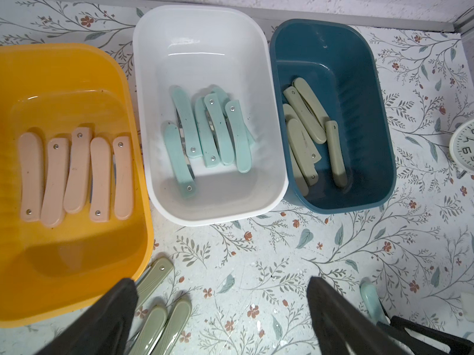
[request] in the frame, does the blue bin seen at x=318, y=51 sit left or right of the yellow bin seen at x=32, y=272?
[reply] Right.
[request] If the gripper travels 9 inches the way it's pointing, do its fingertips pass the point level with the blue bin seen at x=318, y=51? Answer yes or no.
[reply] No.
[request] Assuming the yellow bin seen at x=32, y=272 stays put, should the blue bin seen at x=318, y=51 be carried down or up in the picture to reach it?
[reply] Down.
